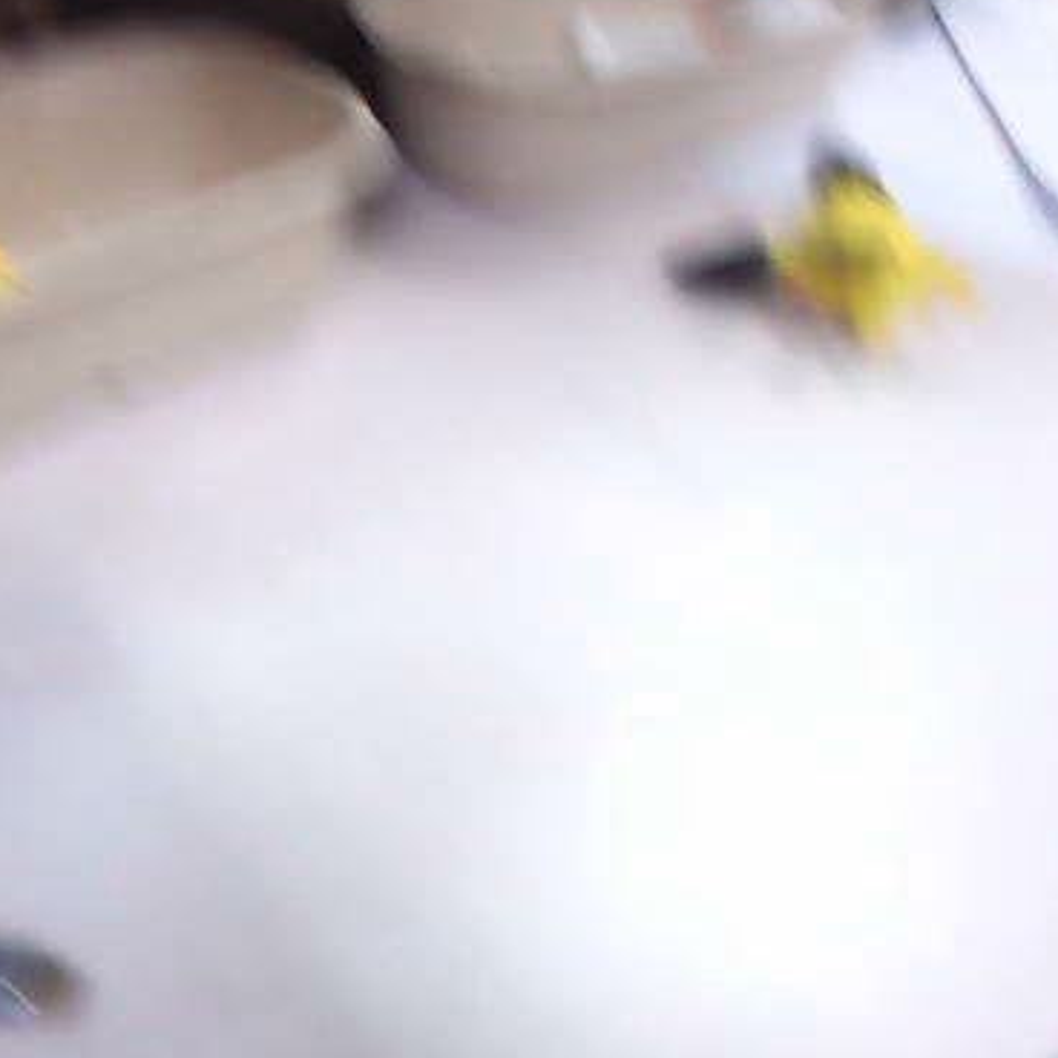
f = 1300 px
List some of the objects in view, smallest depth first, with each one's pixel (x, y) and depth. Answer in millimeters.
1. yellow toy: [852, 257]; 338 mm
2. white plastic piece: [616, 47]; 474 mm

